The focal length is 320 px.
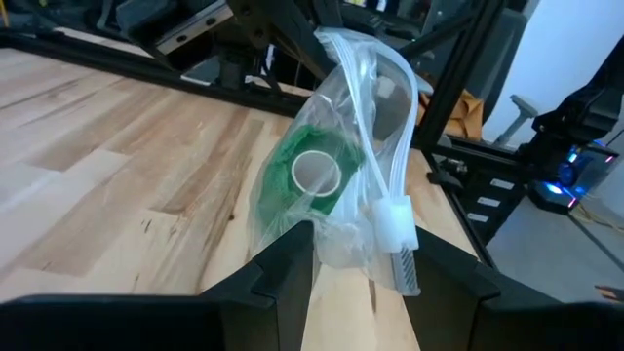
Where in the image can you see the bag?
(366, 146)

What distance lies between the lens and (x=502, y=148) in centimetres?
63.8

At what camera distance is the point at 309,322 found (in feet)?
0.784

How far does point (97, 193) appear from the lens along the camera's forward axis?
29.3 cm

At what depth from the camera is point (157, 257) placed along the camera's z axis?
0.828 ft

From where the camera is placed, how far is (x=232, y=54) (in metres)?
0.523

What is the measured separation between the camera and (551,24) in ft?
7.576

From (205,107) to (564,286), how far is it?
1.862 m

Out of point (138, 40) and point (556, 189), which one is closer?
point (138, 40)

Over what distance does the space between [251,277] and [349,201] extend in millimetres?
46

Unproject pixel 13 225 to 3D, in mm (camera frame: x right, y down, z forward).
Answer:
(-235, 36, 243)

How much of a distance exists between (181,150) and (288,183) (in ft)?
0.996

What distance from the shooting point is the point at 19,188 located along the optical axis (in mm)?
275

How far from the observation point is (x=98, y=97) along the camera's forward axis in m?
0.449

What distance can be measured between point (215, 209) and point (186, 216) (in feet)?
0.097

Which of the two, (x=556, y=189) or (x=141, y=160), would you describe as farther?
(x=556, y=189)

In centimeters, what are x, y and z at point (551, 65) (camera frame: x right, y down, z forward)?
(181.8, -86.9, 239.9)

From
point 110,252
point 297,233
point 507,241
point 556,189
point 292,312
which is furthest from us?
point 556,189
